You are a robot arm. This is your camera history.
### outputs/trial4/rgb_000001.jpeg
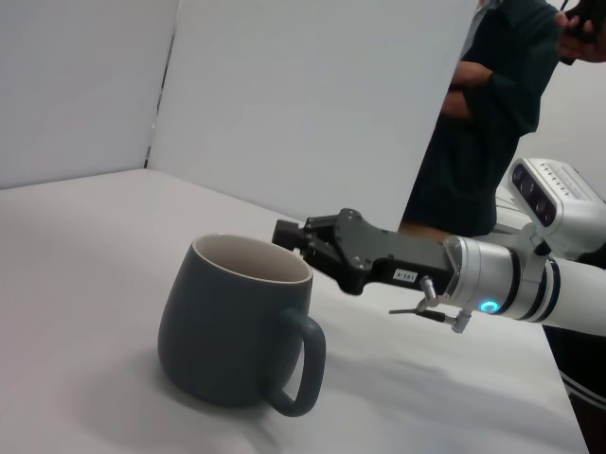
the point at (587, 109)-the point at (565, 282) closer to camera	point at (565, 282)
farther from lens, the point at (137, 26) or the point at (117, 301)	point at (137, 26)
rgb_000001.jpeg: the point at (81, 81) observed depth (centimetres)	69.8
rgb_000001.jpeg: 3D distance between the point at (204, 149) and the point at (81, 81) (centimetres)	22.4
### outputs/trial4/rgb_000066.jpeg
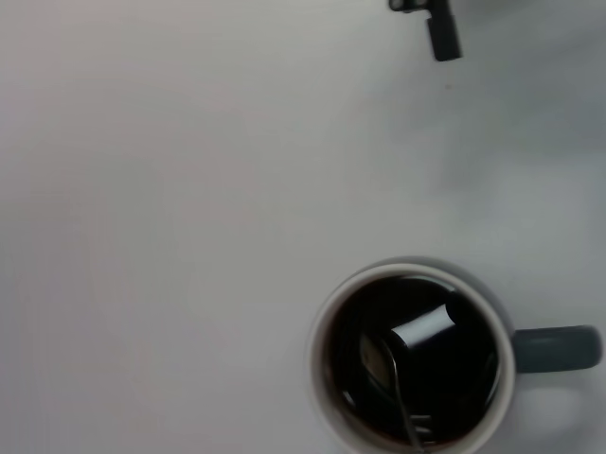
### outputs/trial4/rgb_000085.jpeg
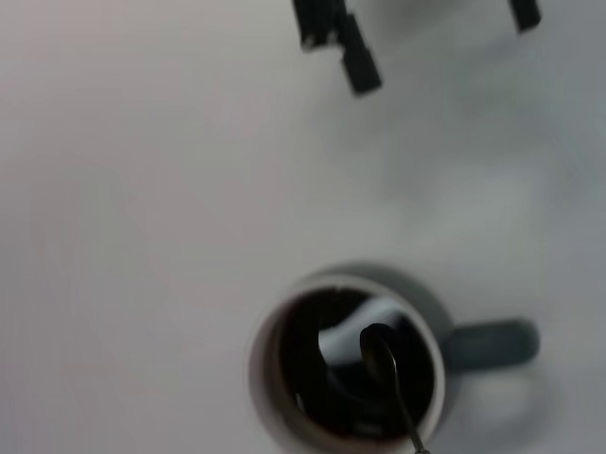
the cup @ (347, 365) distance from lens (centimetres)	28.1
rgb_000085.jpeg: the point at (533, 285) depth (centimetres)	28.7
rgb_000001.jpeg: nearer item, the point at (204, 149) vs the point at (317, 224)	point at (317, 224)
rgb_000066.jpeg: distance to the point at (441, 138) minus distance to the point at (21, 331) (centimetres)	-5.5
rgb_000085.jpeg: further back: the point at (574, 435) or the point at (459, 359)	point at (574, 435)
